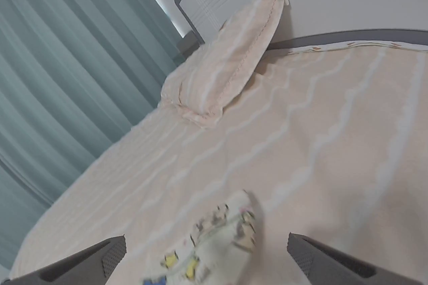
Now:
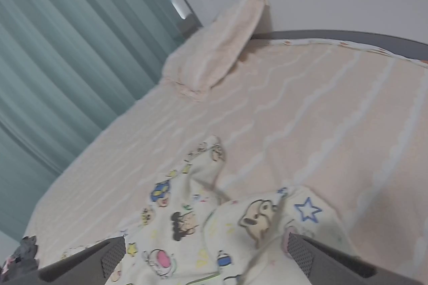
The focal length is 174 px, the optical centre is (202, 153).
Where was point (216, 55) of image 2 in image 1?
[228, 67]
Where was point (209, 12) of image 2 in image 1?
[212, 24]
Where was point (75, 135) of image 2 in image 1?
[68, 164]
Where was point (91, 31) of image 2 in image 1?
[86, 52]
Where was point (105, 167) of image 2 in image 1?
[88, 214]
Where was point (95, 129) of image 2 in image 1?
[90, 159]
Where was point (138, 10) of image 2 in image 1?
[136, 30]
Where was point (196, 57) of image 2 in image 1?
[202, 70]
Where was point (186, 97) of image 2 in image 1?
[191, 122]
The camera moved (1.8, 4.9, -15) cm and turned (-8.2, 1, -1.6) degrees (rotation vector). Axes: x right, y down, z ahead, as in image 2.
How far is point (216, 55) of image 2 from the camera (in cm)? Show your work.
Match in image 1: (228, 67)
Lens distortion: too large to triangulate
Estimated depth: about 51.0 cm
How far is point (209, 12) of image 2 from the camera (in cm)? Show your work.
Match in image 1: (212, 24)
Lens distortion: too large to triangulate
Estimated depth: about 76.5 cm
